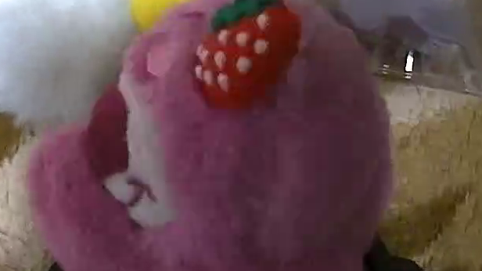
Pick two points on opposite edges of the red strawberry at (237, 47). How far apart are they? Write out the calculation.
Actual size ≈ 1.3 cm
Edges: (208, 33), (287, 72)
Size in pixels = √((287 − 208)² + (72 − 33)²) = 88 px
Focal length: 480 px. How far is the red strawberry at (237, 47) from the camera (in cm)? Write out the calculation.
Depth = focal length × actual size / size in pixels = 480 × 1.3 / 88 = 7.1 cm
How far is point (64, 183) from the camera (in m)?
0.082
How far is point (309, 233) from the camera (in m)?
0.076
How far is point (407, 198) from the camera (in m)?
0.125
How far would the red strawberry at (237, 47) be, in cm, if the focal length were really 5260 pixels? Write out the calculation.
Depth = focal length × actual size / size in pixels = 5260 × 1.3 / 88 = 77.7 cm
